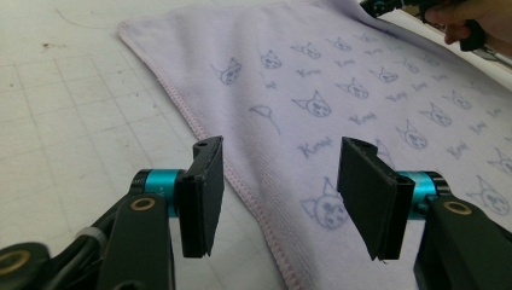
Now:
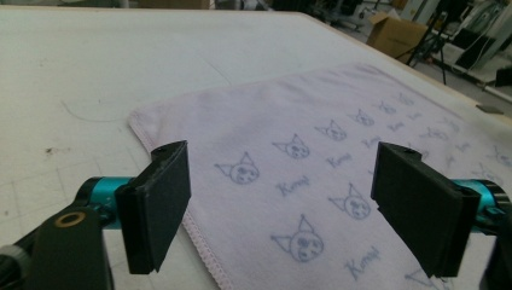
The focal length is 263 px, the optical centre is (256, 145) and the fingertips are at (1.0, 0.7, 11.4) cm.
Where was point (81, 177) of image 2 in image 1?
[78, 66]
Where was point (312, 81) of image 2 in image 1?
[295, 10]
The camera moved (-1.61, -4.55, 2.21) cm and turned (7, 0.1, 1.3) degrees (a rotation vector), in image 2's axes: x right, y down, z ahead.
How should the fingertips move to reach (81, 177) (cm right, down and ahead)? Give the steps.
Match in image 1: (78, 66)
Lens distortion: small
With the camera's turn undone = (78, 66) rotated by (-7, -0.1, -1.3) degrees = (81, 104)
Disparity in y = 104 - 177 = -73 px
Pixels from centre = 104 - 145 = -41 px
Depth = (focal length * move down - pixels from centre * move ahead) / disparity = (263 * (-4.55) - (-41) * 2.21) / (-73) = (-1196.65 - (-90.61)) / (-73) = -1106.04 / (-73) = 15.2 cm
Right of the camera = (x - centre x) * depth / focal length = (81 - 256) * 15.2 / 263 = -10.1 cm
Down from the camera = (y - centre y) * depth / focal length = (177 - 145) * 15.2 / 263 = 1.8 cm
Offset = (right, down, depth) - fingertips = (-10.1, 1.8, 15.2) - (1.0, 0.7, 11.4) = (-11.1, 1.1, 3.8) cm
Between the fingers? no
